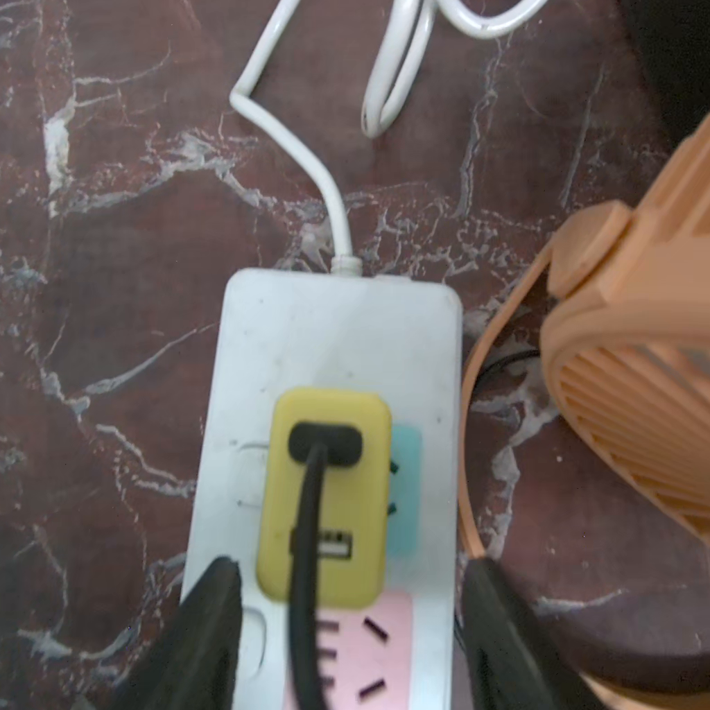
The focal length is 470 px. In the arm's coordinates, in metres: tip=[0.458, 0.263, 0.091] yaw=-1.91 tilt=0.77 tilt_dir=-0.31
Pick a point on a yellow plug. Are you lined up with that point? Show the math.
Yellow plug: pixel (353, 507)
Where the gripper would land if it went straight down: (353, 582)
Gap right in the picture ≈ 0.000 m
Gap up in the picture ≈ 0.014 m
Picture right, in the arm's axes = (cos(yaw), sin(yaw)) = (cos(-1.91), sin(-1.91)) = (-0.333, -0.943)
Picture up, in the arm's axes = (-sin(yaw), cos(yaw)) = (0.943, -0.333)
Move = gap right × picture right + gap up × picture up = 0.000 × (-0.333, -0.943) + 0.014 × (0.943, -0.333) = (0.013, -0.005) m
New position = tip + move = (0.458, 0.263) + (0.013, -0.005) = (0.471, 0.258) m
Distance to move = √(0.013² + (-0.005)²) = 0.014 m
Lined up (within 0.02 m)? 0.014 < 0.02, so yes
